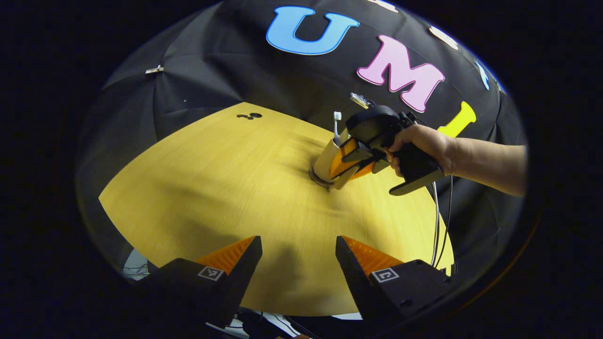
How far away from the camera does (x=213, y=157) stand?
29.6cm

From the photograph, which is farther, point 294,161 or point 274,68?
point 274,68

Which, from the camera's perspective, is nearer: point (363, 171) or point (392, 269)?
point (392, 269)

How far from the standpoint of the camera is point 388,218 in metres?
0.353

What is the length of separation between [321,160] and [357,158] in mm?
102

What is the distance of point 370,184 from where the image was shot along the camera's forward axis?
0.448 m

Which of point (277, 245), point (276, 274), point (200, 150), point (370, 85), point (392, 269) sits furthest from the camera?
point (370, 85)

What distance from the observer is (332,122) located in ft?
2.118

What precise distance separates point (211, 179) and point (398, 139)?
13.34 inches

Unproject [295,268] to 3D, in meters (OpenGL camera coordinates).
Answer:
(-0.010, -0.164, -0.187)

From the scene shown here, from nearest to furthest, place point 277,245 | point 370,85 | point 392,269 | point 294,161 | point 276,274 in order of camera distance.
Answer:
1. point 392,269
2. point 276,274
3. point 277,245
4. point 294,161
5. point 370,85

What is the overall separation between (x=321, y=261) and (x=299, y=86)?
661 mm

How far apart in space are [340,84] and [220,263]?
66.5 cm

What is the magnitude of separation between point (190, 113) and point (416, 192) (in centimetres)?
111.3

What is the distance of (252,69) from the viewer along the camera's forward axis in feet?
1.543

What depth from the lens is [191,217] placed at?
7.11 inches

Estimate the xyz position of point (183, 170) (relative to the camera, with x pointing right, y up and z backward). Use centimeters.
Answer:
(-23.8, 0.6, -23.5)

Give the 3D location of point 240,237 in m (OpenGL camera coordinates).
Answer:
(-0.093, -0.110, -0.197)

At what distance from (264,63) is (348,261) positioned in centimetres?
71.4

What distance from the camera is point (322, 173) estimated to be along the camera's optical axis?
1.155 feet

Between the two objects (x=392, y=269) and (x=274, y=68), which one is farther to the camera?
(x=274, y=68)

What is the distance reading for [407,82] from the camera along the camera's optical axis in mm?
384

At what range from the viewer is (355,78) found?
452 mm
